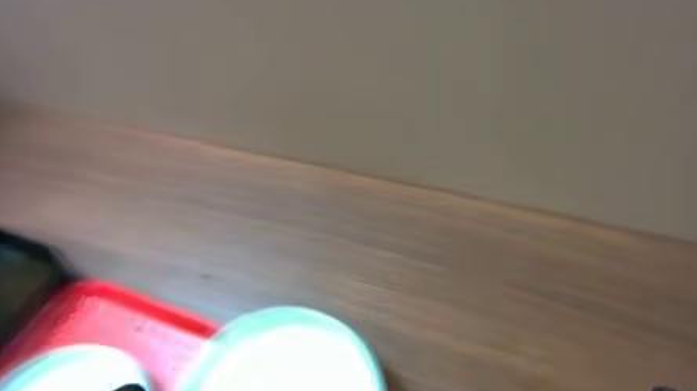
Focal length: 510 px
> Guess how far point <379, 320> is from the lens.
0.484 m
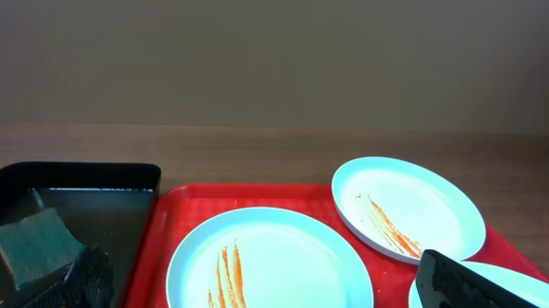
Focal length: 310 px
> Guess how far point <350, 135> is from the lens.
0.644 m
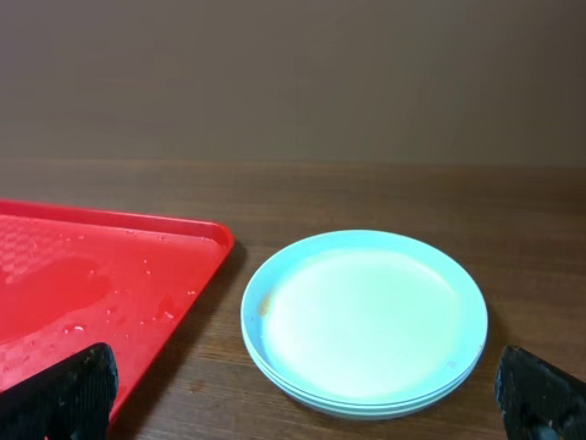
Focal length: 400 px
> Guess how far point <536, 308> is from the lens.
0.325 m
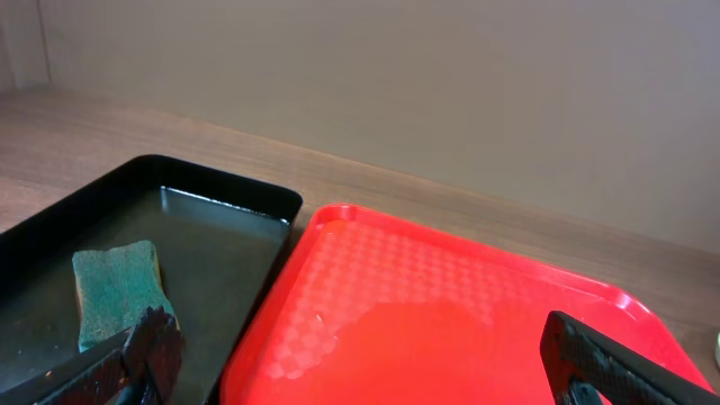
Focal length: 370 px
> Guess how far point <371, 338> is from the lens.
0.310 m
